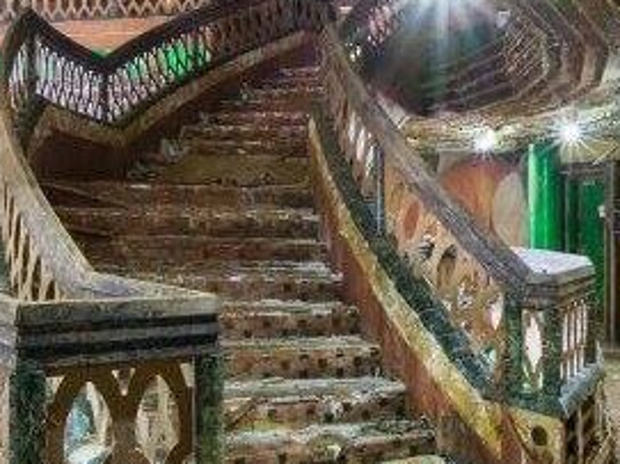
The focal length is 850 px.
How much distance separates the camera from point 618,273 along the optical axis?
19.9 m

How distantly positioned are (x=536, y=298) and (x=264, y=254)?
314 centimetres

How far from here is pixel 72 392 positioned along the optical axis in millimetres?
3257

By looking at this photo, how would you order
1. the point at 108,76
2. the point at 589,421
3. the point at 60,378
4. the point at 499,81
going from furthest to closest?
the point at 499,81
the point at 108,76
the point at 589,421
the point at 60,378

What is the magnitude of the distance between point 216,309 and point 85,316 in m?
0.58

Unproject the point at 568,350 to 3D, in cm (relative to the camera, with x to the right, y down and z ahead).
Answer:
(199, 92, 638)

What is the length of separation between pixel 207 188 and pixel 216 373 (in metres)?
5.59

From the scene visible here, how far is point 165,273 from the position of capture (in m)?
7.59

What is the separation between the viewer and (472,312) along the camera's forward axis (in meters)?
6.42

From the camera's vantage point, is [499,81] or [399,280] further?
[499,81]

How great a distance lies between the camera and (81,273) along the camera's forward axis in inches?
183

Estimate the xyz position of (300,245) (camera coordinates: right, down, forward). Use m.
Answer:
(-0.06, 0.14, 8.25)

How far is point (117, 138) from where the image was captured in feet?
32.8

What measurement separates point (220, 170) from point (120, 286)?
608cm

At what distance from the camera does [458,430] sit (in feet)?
20.8

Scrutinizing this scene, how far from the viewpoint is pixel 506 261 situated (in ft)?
20.1

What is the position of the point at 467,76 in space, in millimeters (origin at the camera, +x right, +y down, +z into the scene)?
(2983, -2875, 15901)

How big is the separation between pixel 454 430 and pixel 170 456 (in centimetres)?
337

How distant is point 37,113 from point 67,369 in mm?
5999

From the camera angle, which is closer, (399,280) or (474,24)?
(399,280)

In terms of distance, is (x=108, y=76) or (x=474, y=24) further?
(x=474, y=24)

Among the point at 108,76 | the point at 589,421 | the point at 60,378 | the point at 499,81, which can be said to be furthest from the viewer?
the point at 499,81

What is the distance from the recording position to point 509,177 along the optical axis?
78.1 feet
